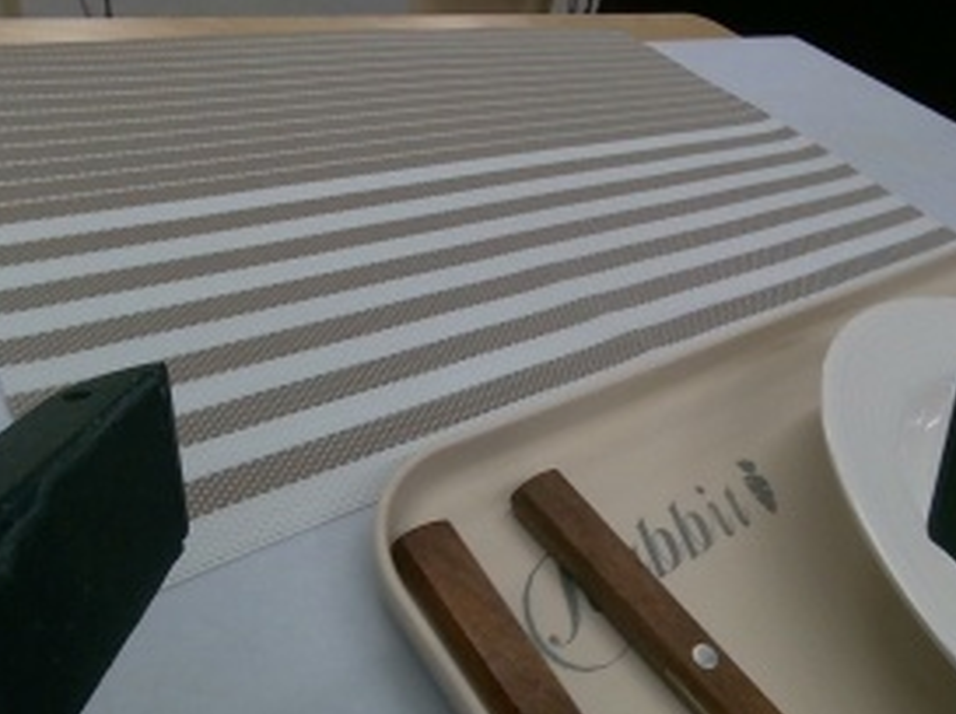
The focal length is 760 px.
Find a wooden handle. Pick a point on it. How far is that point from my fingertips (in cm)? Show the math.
Where the fingertips would meet: at (543, 391), depth ~ 11.2 cm
Wooden handle: at (565, 526), depth ~ 19.5 cm
Forward = object depth - fingertip depth = 19.5 - 11.2 = 8.3 cm
Right of the fingertips ~ 1.3 cm
Down from the fingertips ~ 3.6 cm
Straight-line distance = sqrt(forward**2 + right**2 + down**2) = sqrt(8.3**2 + 1.3**2 + 3.6**2) = 9.1 cm
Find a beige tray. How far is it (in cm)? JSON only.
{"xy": [691, 446], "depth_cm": 24.2}
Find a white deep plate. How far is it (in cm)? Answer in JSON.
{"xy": [905, 344], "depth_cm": 25.8}
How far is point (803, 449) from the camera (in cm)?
25.3
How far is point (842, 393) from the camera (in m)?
0.221
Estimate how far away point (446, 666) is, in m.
0.157
